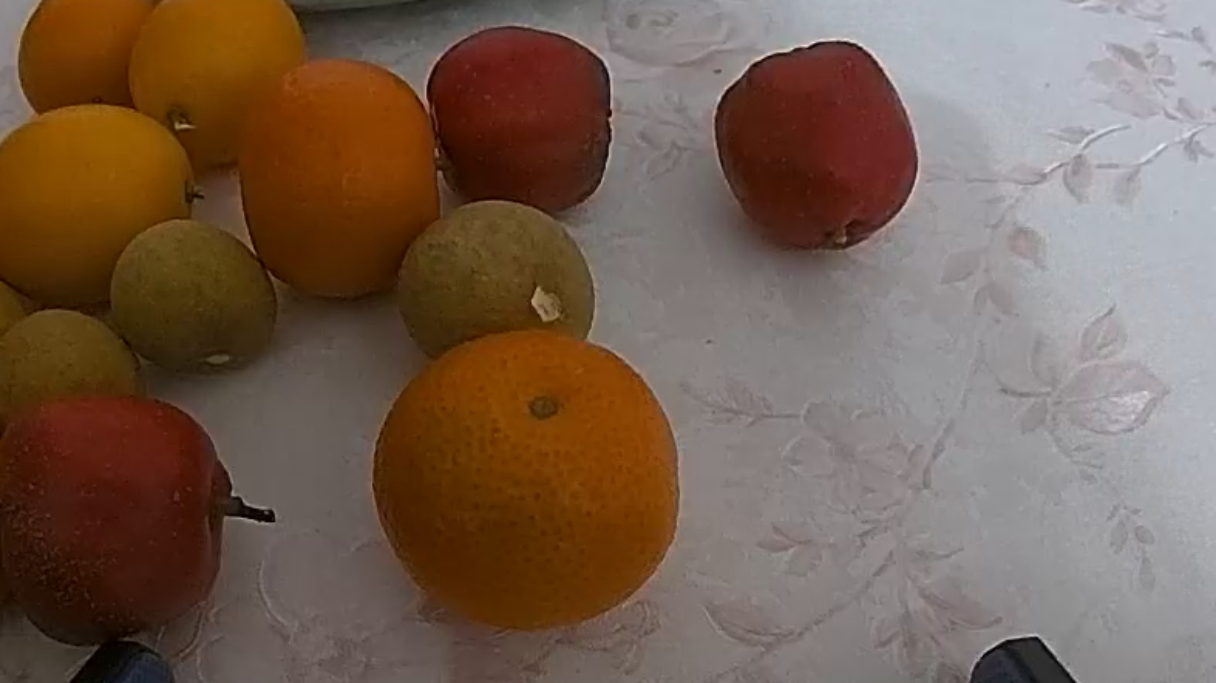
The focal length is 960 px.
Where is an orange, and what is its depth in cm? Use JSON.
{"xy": [527, 459], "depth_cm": 9.9}
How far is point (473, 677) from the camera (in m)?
0.116
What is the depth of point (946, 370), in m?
0.142
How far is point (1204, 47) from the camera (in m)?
0.194
